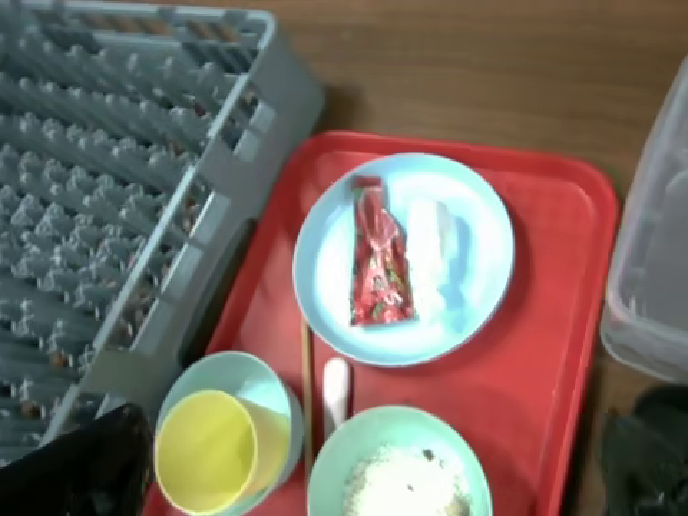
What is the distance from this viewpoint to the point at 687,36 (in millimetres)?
371

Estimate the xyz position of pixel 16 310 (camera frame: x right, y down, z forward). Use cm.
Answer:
(-35.2, 5.6, 52.1)

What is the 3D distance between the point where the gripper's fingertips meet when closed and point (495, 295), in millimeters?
266

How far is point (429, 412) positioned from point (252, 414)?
0.13m

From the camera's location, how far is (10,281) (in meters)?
0.53

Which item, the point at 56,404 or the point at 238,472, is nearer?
the point at 238,472

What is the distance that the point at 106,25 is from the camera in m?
0.56

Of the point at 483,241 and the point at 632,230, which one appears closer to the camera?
the point at 632,230

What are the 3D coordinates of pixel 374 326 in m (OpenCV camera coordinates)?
(0.026, 0.055, 0.379)

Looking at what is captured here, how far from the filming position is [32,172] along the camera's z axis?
1.958 feet

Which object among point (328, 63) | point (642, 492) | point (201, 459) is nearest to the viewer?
point (642, 492)

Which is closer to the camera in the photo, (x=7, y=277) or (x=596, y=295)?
(x=596, y=295)

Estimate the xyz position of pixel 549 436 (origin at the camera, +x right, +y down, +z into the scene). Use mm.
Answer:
(141, 122, 308)

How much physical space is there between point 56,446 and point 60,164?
0.62 metres

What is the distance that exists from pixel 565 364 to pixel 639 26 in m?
0.31

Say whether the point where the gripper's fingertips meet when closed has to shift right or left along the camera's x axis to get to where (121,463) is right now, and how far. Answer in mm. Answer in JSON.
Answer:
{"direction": "left", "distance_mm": 47}

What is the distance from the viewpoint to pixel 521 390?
325mm

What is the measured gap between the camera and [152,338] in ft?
1.30

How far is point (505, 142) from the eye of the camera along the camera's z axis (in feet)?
1.31

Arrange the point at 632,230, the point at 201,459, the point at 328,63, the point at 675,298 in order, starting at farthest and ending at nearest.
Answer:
the point at 328,63, the point at 201,459, the point at 675,298, the point at 632,230

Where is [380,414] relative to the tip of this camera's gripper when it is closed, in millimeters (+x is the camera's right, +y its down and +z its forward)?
(21, 77, 236)

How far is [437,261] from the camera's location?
0.38 m

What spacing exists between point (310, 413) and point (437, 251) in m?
0.17

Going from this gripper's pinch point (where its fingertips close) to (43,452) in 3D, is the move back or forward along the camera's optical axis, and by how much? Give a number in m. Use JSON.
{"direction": "back", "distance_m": 0.022}

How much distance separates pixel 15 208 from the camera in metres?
0.59

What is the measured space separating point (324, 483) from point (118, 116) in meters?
0.45

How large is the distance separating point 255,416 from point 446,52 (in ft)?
1.25
